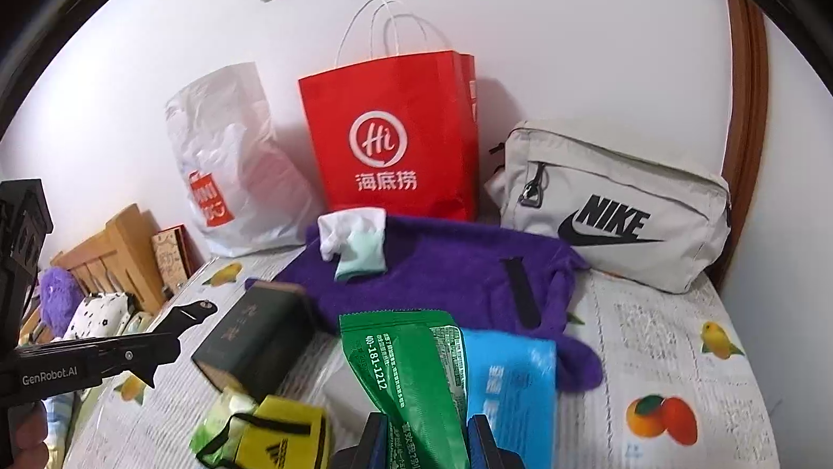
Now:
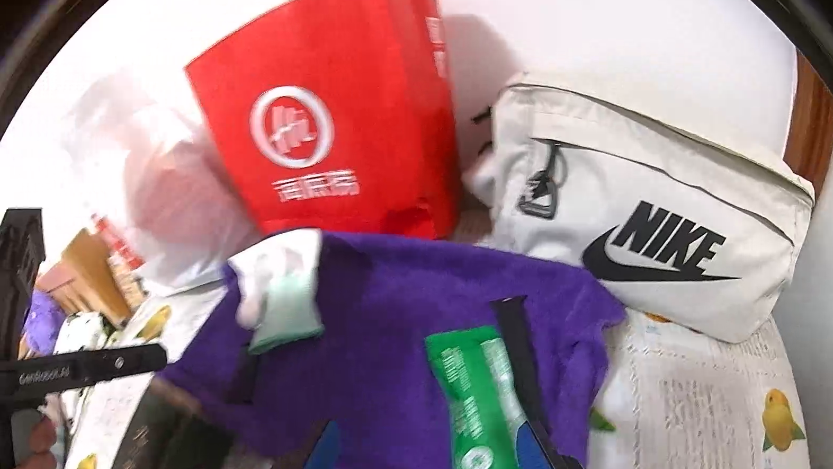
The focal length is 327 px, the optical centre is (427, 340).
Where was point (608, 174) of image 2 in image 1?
[572, 180]
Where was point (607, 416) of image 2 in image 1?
[578, 317]
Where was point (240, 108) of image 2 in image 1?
[342, 119]
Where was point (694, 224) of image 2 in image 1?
[627, 207]
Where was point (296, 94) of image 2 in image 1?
[386, 117]
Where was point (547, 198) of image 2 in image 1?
[536, 196]
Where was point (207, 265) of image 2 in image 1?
[287, 230]
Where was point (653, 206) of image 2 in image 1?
[599, 197]
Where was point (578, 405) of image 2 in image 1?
[557, 298]
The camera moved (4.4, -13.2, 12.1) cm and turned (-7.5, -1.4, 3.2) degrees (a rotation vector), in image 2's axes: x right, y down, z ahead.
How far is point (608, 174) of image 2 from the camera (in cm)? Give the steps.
Same point in image 1: (572, 180)
Lens distortion: too large to triangulate
Depth by eye ≈ 19.1 cm
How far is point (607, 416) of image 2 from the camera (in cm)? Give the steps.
Same point in image 1: (578, 317)
Lens distortion: too large to triangulate
Depth by eye ≈ 20.2 cm
